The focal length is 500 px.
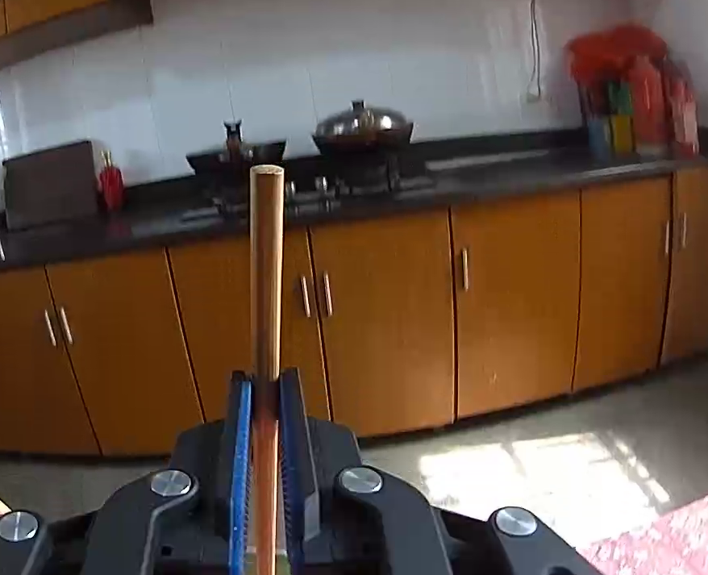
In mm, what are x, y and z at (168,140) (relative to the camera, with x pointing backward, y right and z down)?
(-1674, -666, -539)

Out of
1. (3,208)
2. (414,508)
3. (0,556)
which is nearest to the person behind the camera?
(0,556)

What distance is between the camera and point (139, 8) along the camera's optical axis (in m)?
1.399

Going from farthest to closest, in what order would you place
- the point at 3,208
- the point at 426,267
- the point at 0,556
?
the point at 3,208
the point at 426,267
the point at 0,556

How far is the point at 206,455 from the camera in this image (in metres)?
0.089

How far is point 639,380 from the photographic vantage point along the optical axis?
161.0 centimetres

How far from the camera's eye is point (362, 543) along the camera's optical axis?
0.072 meters

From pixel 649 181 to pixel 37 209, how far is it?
2144mm

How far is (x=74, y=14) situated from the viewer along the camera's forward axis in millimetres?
1193

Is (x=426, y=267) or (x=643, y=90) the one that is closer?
(x=426, y=267)

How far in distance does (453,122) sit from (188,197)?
1.012 meters

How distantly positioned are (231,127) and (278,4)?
603 millimetres

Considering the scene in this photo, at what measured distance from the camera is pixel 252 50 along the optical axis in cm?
161.5

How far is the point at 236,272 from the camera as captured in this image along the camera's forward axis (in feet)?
4.179

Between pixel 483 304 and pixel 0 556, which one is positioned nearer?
pixel 0 556

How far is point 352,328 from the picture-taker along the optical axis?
136.1 centimetres

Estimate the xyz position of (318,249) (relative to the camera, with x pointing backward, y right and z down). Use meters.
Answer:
(-1.283, -0.092, -0.098)

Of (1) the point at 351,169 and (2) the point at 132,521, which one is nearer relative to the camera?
(2) the point at 132,521

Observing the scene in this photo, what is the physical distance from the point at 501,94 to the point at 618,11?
752 mm

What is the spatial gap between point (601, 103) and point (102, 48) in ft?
6.322

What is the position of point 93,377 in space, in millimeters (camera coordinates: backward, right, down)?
(-1325, -764, 282)

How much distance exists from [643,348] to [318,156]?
134.4 centimetres

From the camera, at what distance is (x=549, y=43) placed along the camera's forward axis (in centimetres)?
171.6
